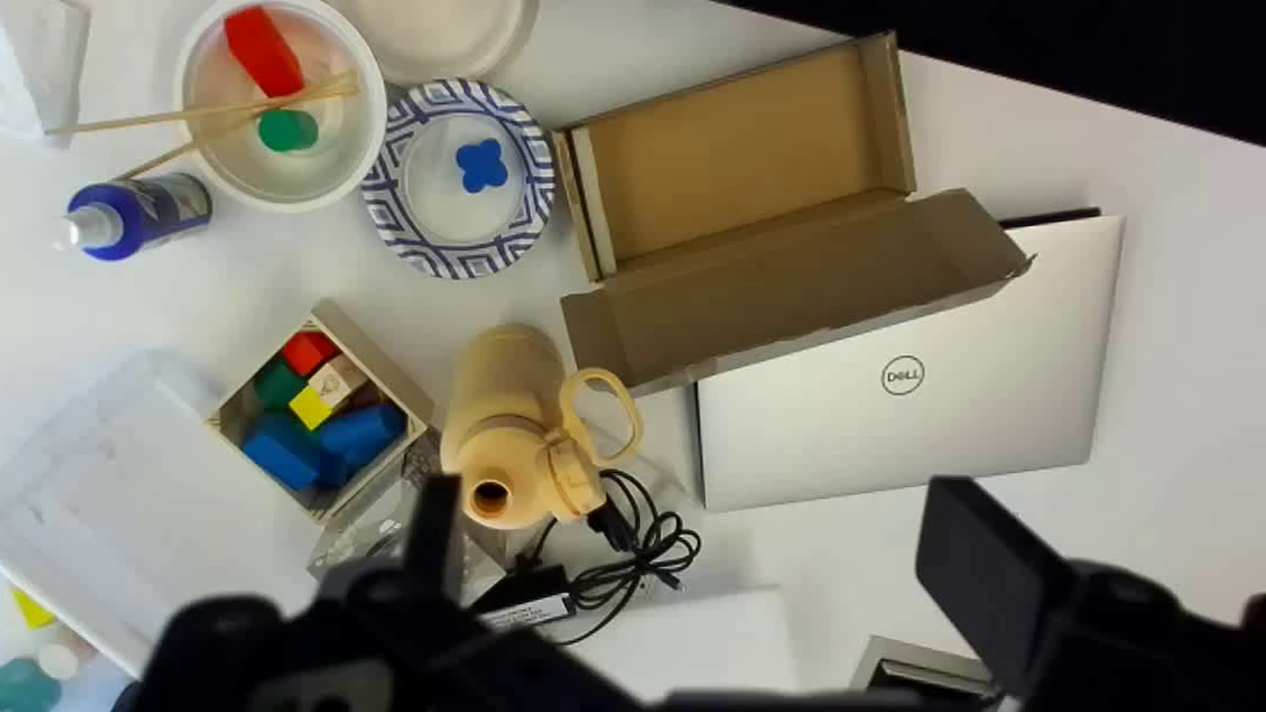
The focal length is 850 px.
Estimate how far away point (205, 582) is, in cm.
70.2
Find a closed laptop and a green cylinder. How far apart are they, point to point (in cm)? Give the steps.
Closed laptop: pixel (987, 373), depth ≈ 73.7 cm
Green cylinder: pixel (288, 130), depth ≈ 65.4 cm
Gap across the image ≈ 61.0 cm
Depth gap = 73.7 − 65.4 = 8.3 cm
Total distance = √(gap across the image² + depth gap²) = √(61.0² + 8.3²) = 61.6 cm
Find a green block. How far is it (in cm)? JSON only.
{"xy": [278, 385], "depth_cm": 70.3}
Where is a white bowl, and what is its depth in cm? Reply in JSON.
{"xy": [350, 135], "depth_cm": 65.2}
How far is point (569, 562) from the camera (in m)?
0.801
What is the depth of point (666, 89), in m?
0.672
